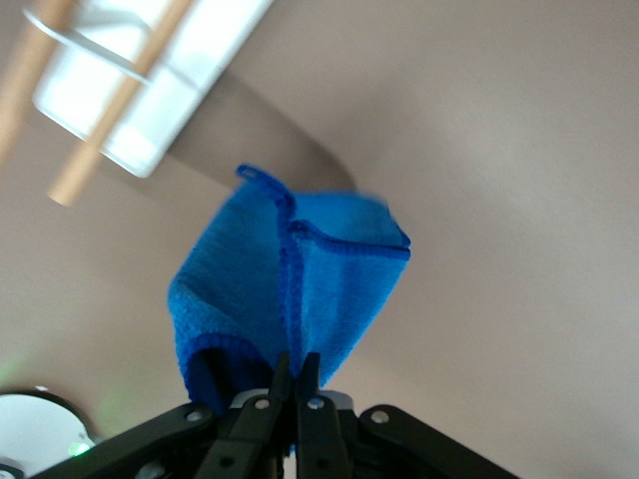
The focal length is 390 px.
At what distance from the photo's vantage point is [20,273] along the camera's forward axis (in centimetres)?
43.6

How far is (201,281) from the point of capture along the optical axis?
0.726ft

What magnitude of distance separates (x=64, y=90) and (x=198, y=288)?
0.848 feet

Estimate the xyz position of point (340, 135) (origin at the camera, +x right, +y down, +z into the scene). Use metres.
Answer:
(0.018, -0.106, 0.377)

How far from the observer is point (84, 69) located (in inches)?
13.04

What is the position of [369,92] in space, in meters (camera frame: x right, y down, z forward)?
(0.044, -0.141, 0.359)

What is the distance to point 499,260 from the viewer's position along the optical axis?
0.46 meters

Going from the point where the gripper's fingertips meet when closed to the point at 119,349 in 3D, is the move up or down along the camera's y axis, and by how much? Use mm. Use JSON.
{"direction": "down", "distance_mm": 76}

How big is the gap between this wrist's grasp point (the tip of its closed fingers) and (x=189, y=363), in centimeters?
6.5

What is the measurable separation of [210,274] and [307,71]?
0.22 m

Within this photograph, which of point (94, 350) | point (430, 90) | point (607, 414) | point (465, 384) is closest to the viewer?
point (430, 90)

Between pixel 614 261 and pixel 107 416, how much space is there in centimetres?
71.7

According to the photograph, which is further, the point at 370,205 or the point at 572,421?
the point at 572,421

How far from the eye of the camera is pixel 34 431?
51.2 cm

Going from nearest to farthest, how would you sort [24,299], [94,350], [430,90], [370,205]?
[430,90] → [370,205] → [24,299] → [94,350]

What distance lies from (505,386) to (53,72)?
2.190ft

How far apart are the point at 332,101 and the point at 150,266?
0.895 ft

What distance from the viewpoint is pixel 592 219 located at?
1.437 ft

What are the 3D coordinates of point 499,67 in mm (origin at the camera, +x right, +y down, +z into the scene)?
(163, -163, 353)

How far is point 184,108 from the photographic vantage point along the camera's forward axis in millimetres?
352

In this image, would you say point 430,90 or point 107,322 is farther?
point 107,322

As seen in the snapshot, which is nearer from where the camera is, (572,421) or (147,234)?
(147,234)

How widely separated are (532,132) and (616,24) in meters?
0.11

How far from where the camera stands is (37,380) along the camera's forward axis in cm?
52.0

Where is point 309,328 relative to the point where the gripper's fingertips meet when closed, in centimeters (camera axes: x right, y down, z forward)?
(0.3, -1.5, 5.3)

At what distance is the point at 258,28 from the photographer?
12.89 inches

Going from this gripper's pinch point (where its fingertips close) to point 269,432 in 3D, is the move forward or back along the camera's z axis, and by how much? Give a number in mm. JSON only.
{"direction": "back", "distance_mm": 62}
